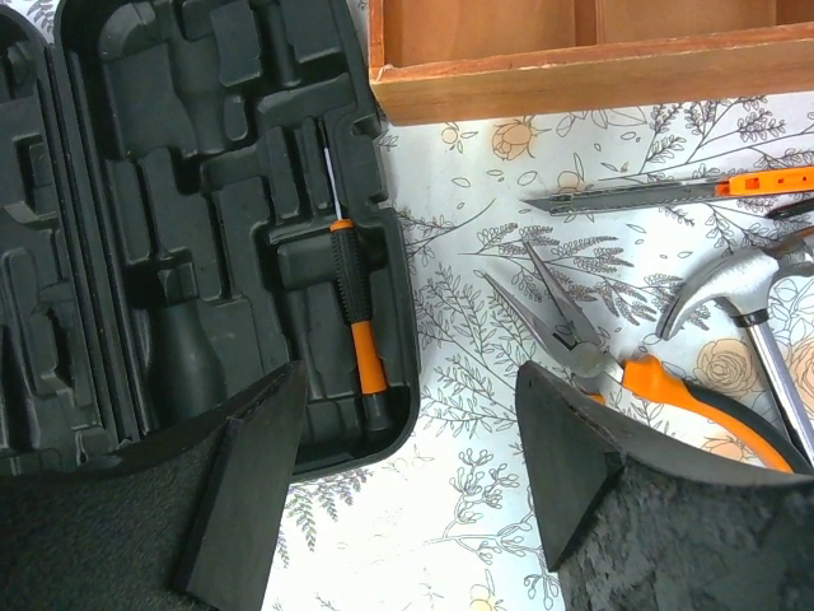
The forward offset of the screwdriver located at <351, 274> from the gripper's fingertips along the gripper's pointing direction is 72 mm.
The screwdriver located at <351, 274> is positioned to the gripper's left.
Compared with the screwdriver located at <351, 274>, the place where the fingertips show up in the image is lower.
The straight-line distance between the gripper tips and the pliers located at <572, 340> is 109 mm.
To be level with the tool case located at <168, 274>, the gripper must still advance 90 mm.
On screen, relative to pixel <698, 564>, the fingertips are higher.
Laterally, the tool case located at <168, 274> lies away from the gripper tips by 120 mm left.
